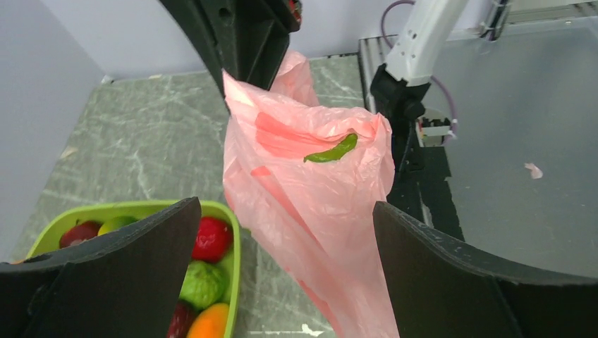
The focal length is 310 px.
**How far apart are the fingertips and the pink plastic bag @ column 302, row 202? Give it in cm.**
The pink plastic bag @ column 302, row 202 is 1.9 centimetres away.

